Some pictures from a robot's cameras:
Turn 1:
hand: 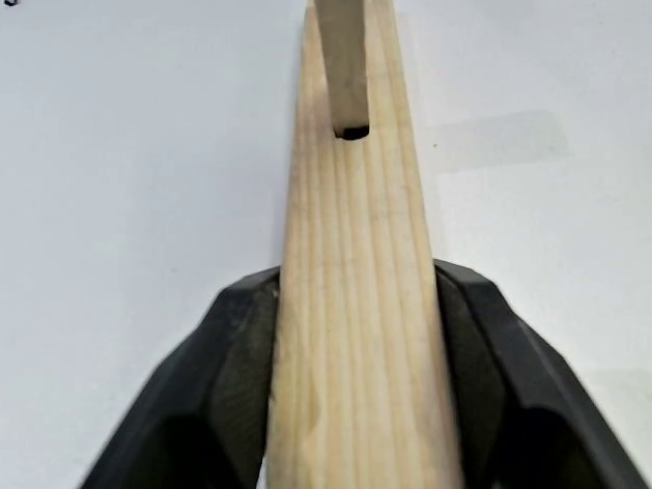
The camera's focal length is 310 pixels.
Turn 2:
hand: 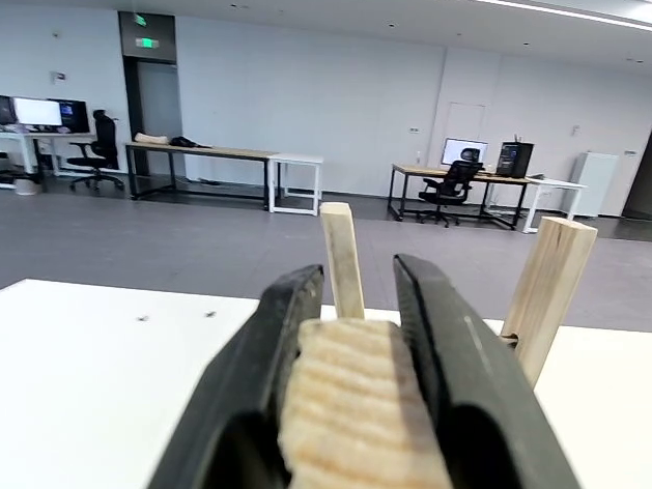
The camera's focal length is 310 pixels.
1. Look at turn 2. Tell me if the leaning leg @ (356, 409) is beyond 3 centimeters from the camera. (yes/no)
Yes.
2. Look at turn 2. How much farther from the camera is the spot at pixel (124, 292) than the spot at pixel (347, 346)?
38.2 centimeters.
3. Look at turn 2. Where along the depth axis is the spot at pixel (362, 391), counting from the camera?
6.4 centimeters.
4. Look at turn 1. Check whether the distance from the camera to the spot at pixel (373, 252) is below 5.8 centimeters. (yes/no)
No.
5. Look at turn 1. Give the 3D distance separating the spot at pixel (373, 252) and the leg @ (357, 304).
1.5 centimeters.
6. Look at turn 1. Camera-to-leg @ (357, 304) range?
7.8 centimeters.
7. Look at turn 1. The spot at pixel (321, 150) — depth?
10.5 centimeters.
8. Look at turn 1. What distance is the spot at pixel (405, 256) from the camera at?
8.3 centimeters.
